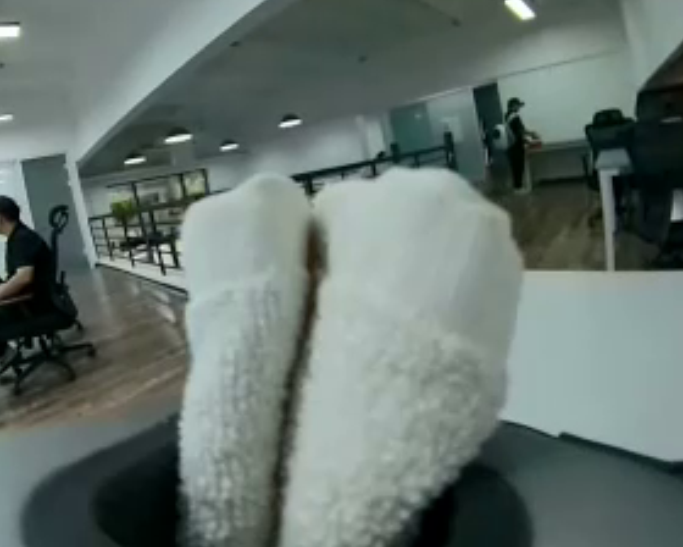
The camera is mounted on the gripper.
The point at [152, 159] sits 4.8m from the camera.
Measured in 3D, the distance from the point at [152, 159] to the cloth at [345, 384] is 5.7m.
Looking at the point at [54, 106] and the cloth at [345, 384], the camera sits closer to the cloth at [345, 384].
From where the picture was taken, the point at [118, 194] is about 4.9m away.
